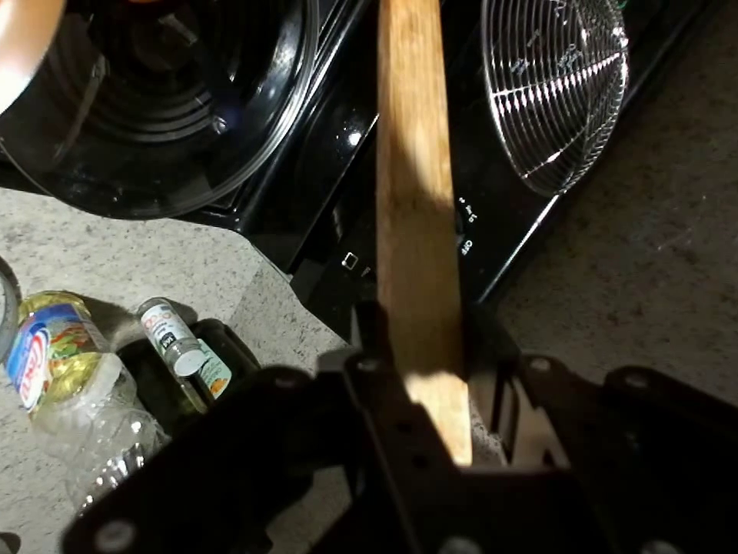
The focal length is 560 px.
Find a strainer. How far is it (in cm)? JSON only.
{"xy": [553, 39], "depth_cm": 43.8}
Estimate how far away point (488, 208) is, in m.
0.460
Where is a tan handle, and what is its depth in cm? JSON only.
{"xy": [417, 235], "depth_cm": 17.4}
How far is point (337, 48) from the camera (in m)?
0.577
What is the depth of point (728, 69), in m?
0.463
